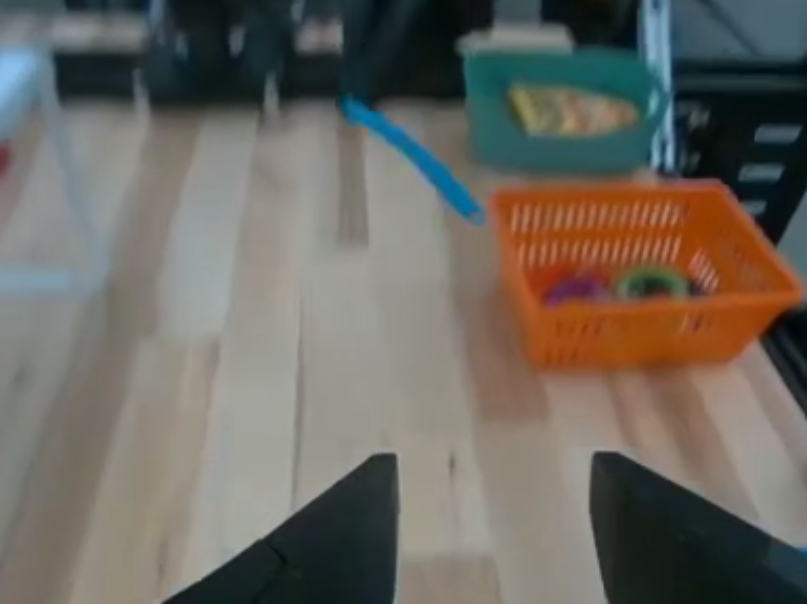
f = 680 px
How far does the arm still need to advance before the fingertips are even with the orange basket at pixel 606,229? 34.1 cm
gripper to the orange basket at pixel 606,229: go left or go right? right
